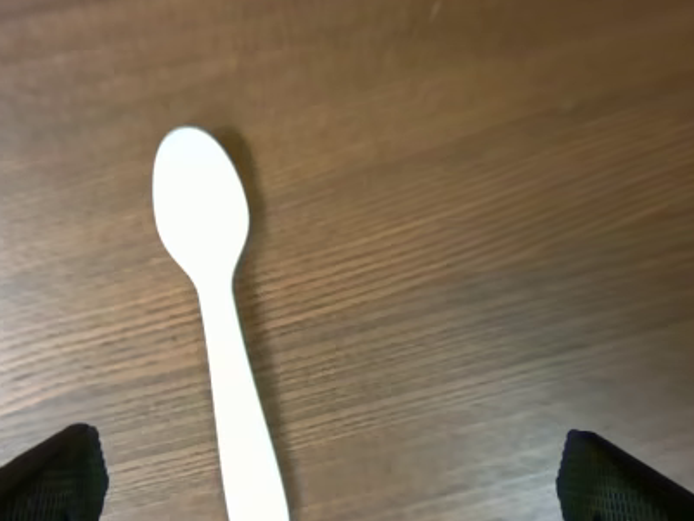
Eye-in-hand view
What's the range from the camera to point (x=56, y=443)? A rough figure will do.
It's roughly 8 centimeters from the lens.
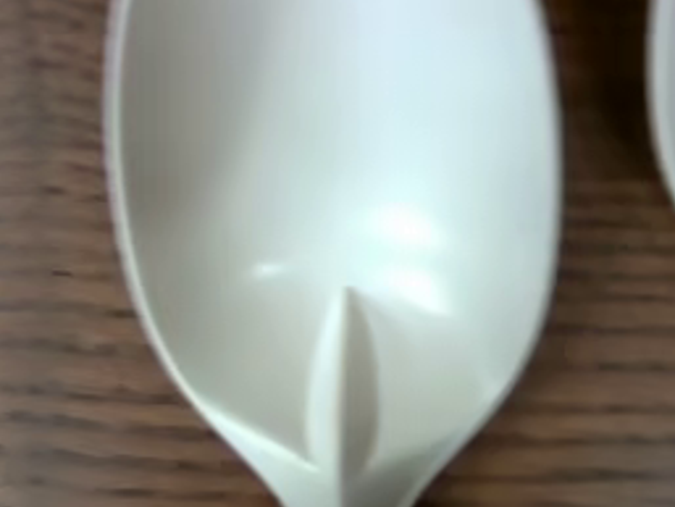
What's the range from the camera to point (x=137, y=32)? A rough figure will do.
It's roughly 8 centimeters from the lens.
